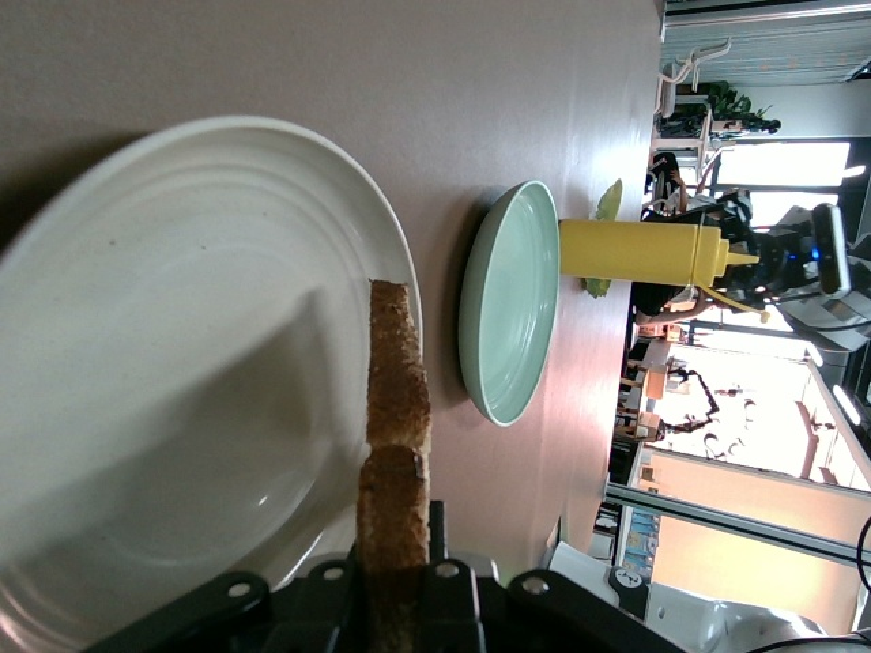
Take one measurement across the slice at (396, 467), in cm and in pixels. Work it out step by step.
True size ≈ 1.6 cm
Edges: (362, 466), (427, 468)
Size in pixels = √((427 - 362)² + (468 - 466)²) = 65 px
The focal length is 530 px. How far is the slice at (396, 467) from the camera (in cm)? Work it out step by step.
Distance = focal length · true size / size in pixels = 530 · 1.6 / 65 = 13.0 cm
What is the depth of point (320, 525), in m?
0.244
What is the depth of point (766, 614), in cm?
75.1
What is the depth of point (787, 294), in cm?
59.0
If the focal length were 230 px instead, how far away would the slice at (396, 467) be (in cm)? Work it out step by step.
Distance = focal length · true size / size in pixels = 230 · 1.6 / 65 = 5.7 cm
